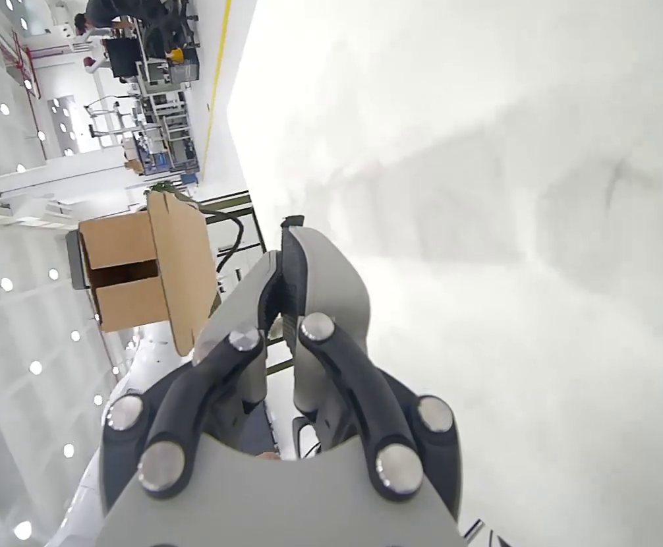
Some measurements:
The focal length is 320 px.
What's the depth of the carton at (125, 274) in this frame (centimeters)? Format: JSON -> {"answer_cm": 20.6}
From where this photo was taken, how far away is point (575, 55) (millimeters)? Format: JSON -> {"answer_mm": 121}
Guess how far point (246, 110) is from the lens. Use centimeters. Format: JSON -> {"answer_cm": 53.8}
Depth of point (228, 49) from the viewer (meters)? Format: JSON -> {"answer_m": 2.066}
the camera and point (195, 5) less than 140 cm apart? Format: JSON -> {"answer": false}
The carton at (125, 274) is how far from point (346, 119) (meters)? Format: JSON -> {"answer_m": 0.227}
